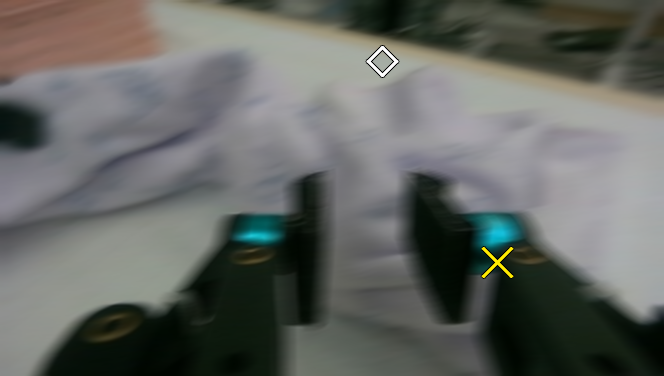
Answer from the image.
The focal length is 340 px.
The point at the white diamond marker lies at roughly 374 mm from the camera.
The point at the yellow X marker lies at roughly 68 mm from the camera.
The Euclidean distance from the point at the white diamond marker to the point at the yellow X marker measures 343 mm.
